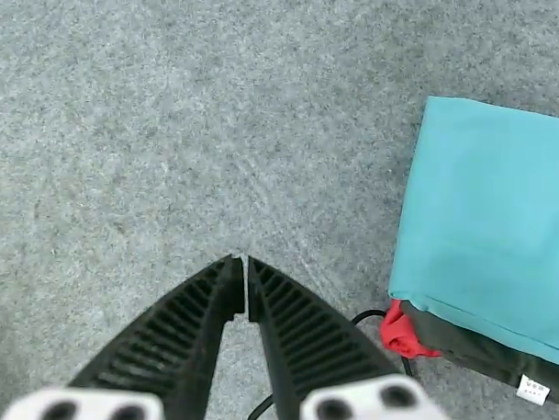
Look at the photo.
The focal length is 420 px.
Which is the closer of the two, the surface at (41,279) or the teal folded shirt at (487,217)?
the teal folded shirt at (487,217)
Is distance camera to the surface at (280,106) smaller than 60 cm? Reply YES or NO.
YES
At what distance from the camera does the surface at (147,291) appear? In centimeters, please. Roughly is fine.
31 cm
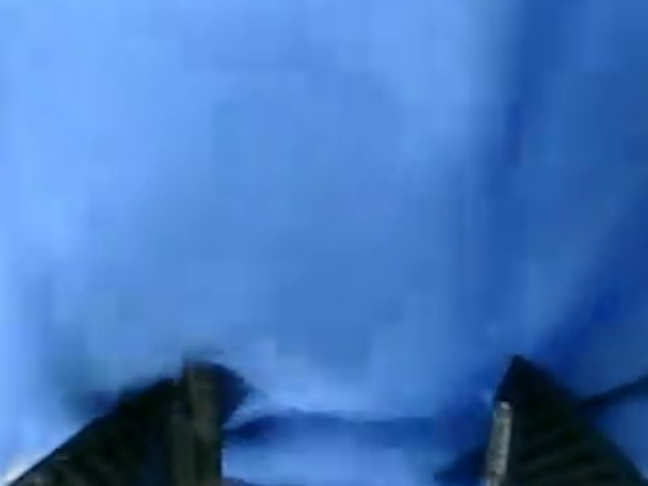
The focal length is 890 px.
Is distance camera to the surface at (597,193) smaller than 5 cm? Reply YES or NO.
NO
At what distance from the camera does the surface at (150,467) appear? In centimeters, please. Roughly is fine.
11 cm
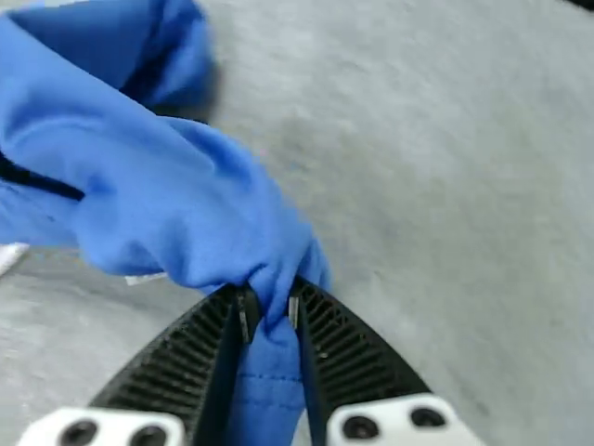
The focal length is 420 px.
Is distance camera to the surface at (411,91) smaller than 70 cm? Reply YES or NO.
YES
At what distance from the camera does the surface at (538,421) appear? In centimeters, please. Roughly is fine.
25 cm
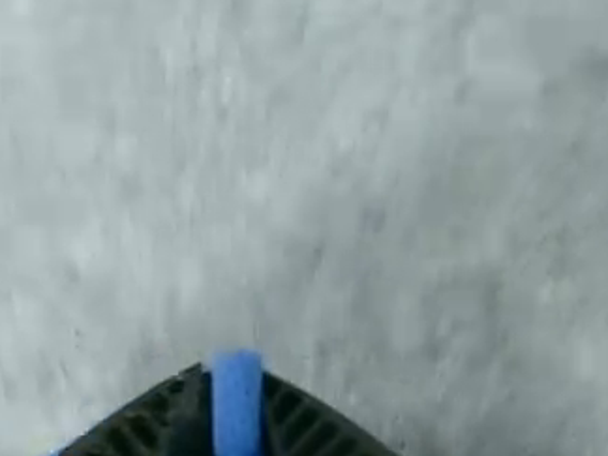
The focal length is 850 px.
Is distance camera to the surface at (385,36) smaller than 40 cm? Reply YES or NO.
YES
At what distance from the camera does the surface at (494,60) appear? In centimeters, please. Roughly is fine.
19 cm
